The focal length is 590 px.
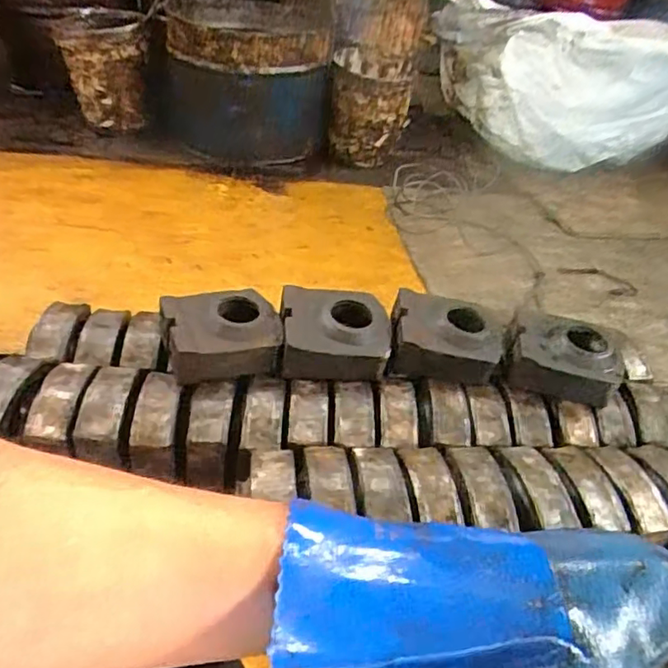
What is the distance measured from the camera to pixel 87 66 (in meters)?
2.063

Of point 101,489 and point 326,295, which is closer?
point 101,489

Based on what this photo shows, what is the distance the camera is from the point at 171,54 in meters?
1.957

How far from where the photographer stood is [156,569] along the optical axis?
242 millimetres

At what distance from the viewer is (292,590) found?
0.238 meters

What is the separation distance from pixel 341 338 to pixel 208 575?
30.16 inches

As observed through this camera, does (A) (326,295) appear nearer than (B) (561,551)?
No

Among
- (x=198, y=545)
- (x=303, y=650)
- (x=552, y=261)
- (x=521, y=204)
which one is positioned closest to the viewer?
(x=303, y=650)

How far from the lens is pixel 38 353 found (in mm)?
1012

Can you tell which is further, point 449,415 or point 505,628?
point 449,415

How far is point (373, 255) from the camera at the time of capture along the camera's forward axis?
1.687 metres

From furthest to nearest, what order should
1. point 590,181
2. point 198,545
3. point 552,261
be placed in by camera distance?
point 590,181, point 552,261, point 198,545

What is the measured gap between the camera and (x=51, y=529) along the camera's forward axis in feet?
0.787

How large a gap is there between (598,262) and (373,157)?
0.920 meters

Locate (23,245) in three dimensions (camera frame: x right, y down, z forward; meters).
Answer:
(-0.855, -0.244, 1.625)

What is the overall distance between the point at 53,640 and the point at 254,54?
1.971 m

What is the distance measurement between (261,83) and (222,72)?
131mm

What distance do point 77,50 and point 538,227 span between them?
5.624ft

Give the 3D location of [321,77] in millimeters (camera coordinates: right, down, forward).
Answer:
(-43, -874, 2009)

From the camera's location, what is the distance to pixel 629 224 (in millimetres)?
2182

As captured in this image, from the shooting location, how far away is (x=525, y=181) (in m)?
2.269

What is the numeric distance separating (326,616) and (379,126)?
83.85 inches

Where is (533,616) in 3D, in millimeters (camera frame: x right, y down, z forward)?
(80, 114, 238)
